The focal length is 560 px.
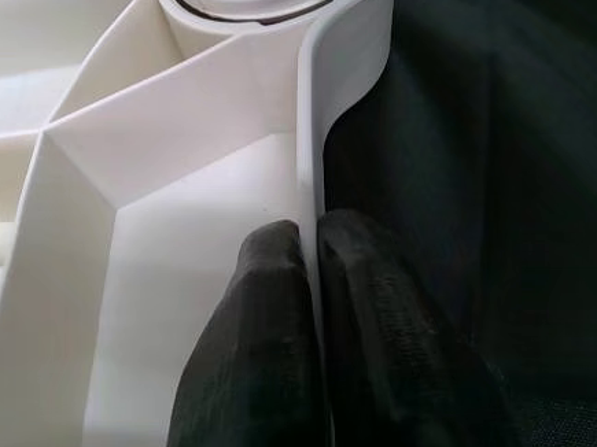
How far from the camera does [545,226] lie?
0.452ft

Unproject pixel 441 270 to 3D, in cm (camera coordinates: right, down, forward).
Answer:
(3.4, 1.1, 13.8)

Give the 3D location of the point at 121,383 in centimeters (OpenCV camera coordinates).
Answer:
(-4.3, 3.8, 13.3)

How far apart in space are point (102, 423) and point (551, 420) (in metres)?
0.097

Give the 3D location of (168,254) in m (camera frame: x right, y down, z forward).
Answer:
(-0.035, 0.008, 0.150)

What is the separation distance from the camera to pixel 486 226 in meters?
0.141

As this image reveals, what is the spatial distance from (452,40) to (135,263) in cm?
11.6

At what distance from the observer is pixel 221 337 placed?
66mm

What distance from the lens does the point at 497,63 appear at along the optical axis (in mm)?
165

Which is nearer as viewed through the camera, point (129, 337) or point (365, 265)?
point (365, 265)

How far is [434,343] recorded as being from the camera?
0.062m

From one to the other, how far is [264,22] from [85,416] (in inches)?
4.02

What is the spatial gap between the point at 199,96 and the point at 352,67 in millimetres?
40

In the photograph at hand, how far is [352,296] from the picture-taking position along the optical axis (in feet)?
0.230

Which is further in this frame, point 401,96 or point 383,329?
point 401,96

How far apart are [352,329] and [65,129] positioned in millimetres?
104

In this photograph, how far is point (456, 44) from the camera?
0.562 ft

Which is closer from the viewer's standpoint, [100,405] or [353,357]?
[353,357]

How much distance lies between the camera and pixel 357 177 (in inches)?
6.11

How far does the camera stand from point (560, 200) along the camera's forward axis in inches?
5.53

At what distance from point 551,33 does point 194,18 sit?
0.350 feet
